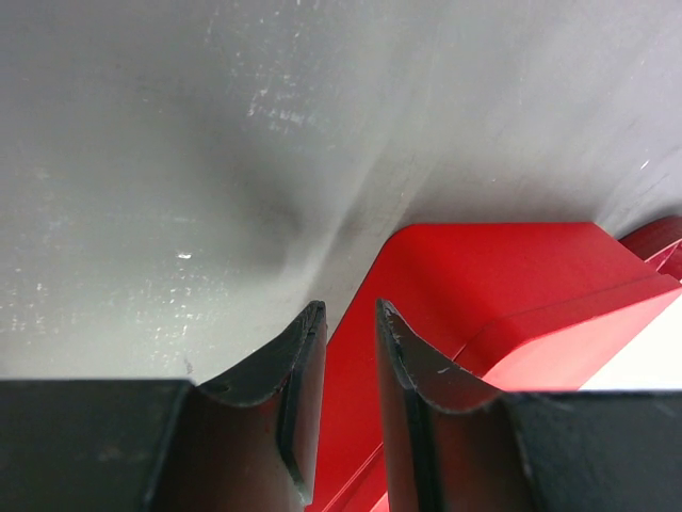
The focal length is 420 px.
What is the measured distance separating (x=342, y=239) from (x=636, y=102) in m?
0.162

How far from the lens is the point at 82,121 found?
0.286 ft

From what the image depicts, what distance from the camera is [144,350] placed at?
0.482 ft

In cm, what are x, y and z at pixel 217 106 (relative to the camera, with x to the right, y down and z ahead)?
(-3.1, -3.6, 9.9)

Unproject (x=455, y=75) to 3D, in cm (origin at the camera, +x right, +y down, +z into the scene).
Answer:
(3.4, -5.7, 13.0)

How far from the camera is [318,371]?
4.11 inches

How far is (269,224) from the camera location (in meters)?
0.135

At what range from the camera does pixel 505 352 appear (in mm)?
140

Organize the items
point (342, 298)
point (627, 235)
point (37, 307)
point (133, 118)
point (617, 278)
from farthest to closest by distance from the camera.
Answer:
point (627, 235), point (617, 278), point (342, 298), point (37, 307), point (133, 118)

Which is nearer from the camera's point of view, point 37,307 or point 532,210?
point 37,307

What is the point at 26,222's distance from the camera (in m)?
0.096

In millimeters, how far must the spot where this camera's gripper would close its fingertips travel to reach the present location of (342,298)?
39

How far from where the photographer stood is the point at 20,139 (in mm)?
84

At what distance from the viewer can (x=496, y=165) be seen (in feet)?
0.578

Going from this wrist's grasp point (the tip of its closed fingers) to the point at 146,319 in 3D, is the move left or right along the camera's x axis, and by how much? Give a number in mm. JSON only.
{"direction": "left", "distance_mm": 67}

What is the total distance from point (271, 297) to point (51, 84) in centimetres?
9.9

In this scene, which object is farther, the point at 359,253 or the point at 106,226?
the point at 359,253

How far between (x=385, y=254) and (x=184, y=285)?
80mm

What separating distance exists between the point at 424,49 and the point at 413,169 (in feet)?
0.142

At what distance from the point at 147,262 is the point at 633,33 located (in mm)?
195

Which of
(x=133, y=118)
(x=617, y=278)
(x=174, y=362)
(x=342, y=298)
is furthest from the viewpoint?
(x=617, y=278)

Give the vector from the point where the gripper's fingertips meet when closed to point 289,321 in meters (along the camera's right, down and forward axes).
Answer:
(-0.026, 0.009, 0.031)

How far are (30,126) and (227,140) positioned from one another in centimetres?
4.1

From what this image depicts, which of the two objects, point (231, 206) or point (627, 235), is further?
point (627, 235)

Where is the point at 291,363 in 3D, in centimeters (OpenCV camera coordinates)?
(-1.2, 2.3, 8.9)

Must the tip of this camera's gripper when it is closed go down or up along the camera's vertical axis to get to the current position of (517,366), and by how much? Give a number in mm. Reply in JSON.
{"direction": "down", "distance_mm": 23}

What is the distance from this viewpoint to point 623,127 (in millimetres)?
210
